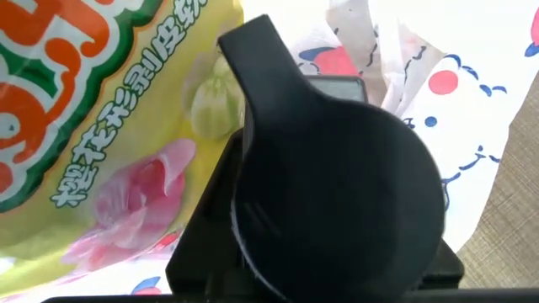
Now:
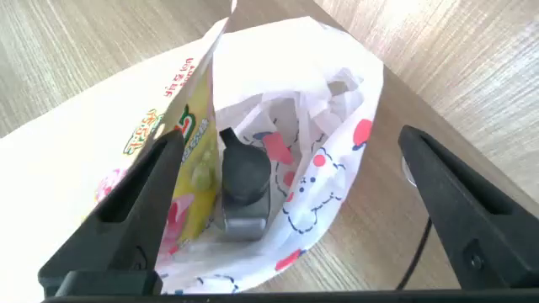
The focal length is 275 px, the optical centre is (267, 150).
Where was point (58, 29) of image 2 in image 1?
out of view
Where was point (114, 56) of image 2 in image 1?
out of view
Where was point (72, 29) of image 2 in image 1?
out of view
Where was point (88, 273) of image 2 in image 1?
on the gripper
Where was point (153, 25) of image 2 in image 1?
out of view
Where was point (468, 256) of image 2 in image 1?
on the gripper
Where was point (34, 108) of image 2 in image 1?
out of view
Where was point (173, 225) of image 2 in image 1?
[160, 199]
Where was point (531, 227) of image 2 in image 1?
on the gripper
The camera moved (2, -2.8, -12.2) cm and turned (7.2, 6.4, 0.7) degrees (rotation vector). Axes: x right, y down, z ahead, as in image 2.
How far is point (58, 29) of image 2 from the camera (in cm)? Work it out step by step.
Same point in image 1: out of view, so can't triangulate
Estimated depth ≈ 36.5 cm
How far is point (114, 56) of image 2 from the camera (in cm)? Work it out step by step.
Same point in image 1: out of view, so can't triangulate
Estimated depth ≈ 35.4 cm
